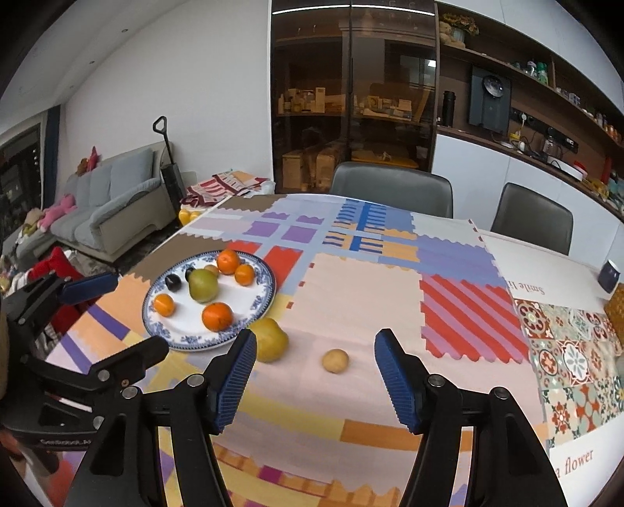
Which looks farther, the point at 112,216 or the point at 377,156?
the point at 112,216

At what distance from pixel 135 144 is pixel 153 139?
341mm

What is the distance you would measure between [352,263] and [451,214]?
423mm

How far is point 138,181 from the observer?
5.364ft

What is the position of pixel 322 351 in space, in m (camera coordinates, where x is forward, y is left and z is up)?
(0.273, -0.008, -0.098)

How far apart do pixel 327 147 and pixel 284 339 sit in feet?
4.121

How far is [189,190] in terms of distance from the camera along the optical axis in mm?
1377

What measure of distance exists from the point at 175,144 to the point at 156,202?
0.540 metres

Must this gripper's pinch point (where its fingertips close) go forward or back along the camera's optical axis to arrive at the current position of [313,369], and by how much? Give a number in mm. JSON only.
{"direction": "forward", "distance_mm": 124}

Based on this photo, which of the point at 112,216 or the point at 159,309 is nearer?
the point at 159,309

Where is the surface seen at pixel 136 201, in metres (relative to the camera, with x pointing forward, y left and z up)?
(1.461, 1.423, 0.536)

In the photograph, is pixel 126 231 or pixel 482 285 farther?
pixel 126 231

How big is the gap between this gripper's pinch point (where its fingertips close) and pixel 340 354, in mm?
129

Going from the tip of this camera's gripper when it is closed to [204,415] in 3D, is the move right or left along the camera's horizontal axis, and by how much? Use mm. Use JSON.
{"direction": "left", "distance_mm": 37}

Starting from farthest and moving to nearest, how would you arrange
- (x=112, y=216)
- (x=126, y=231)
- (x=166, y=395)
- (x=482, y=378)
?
(x=126, y=231)
(x=112, y=216)
(x=482, y=378)
(x=166, y=395)

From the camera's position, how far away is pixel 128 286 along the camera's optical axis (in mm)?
350

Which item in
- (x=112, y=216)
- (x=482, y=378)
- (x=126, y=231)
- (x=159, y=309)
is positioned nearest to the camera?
(x=482, y=378)

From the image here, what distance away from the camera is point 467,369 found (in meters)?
0.238

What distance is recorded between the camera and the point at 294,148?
50.35 inches

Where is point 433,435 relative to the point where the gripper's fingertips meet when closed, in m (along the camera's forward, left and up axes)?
(-0.079, -0.032, -0.011)

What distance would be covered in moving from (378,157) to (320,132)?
0.359 metres

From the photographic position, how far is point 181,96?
135.4cm

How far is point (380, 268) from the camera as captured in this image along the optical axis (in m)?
0.406

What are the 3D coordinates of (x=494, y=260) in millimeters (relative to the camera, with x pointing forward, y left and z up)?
(430, -398, 19)

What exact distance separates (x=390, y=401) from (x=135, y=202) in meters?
2.059

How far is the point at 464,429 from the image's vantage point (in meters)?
0.177

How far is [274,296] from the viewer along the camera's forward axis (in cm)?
32.8
